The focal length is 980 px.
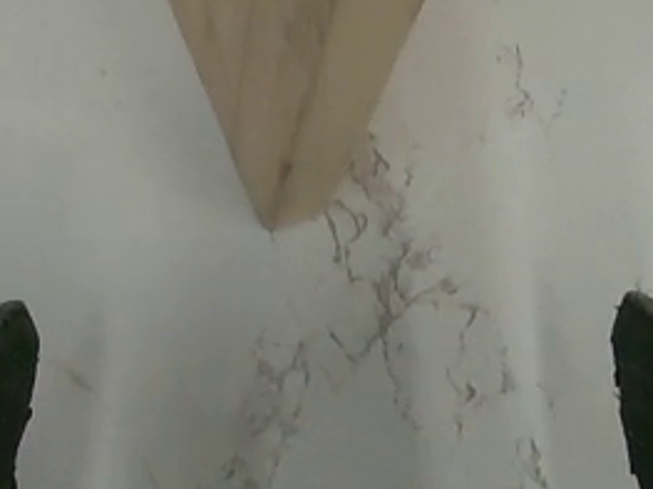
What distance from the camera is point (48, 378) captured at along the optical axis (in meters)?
0.20

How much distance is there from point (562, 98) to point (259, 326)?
9.0cm

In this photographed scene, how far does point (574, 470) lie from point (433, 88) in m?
0.09

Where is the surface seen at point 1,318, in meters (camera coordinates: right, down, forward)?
(-0.046, 0.011, 0.139)

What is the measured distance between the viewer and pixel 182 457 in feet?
0.64

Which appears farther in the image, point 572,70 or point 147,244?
point 572,70

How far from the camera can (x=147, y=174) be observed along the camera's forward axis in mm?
209

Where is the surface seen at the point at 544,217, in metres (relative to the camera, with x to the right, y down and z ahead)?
(0.049, -0.006, 0.219)

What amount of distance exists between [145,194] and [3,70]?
0.04 meters

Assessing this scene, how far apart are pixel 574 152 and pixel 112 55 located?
0.11 metres

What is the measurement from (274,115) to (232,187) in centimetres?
5.1

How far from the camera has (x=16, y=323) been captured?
143mm

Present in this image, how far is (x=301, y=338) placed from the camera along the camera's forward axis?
204 millimetres

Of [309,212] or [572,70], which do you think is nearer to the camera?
[309,212]

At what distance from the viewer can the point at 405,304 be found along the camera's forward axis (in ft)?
0.69

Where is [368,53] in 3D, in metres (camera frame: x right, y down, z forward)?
(0.006, -0.027, 0.134)

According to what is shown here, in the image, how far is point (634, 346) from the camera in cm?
14.2

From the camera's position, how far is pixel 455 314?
21.0cm

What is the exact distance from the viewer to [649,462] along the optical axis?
13.6 centimetres
